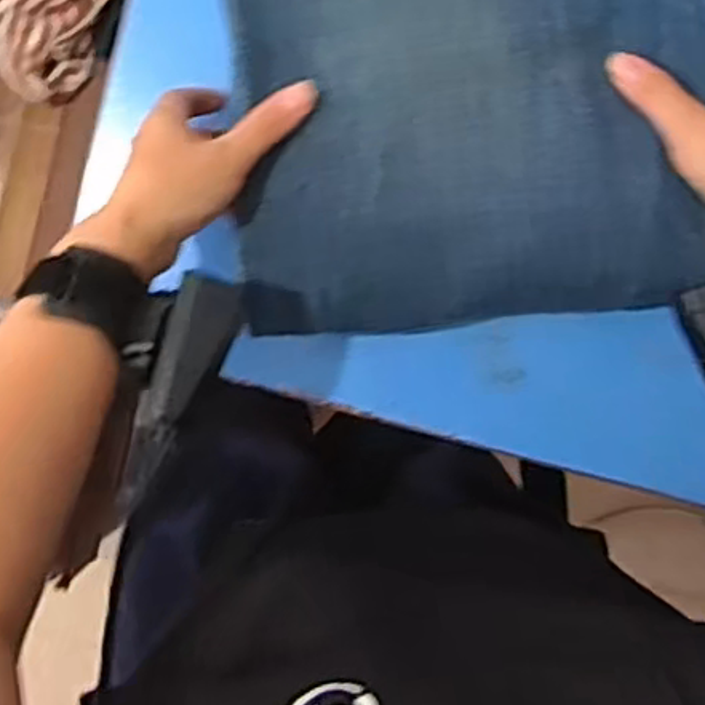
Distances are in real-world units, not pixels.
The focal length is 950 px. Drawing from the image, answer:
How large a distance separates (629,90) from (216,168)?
8.33 inches

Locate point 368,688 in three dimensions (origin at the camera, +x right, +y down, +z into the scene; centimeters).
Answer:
(0.3, 7.7, 23.3)

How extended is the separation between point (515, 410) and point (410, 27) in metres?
0.226

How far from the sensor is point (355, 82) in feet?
1.560

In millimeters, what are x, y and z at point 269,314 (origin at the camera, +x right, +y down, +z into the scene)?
(-44, -22, 499)

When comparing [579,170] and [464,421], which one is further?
[464,421]

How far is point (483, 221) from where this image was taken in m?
0.490

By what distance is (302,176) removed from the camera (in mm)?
479

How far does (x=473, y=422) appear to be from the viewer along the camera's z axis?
22.36 inches

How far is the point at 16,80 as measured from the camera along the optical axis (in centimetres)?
82.6

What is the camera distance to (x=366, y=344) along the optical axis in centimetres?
56.8

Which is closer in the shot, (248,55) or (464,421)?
(248,55)

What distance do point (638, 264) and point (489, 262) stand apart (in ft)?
0.249

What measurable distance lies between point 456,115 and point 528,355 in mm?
156

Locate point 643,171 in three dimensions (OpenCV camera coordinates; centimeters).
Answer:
(14.5, -9.2, 48.2)

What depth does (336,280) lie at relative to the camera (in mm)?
491

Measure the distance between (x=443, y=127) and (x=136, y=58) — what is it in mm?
199

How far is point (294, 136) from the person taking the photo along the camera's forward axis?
47.8 centimetres

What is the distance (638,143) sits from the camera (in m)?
0.484
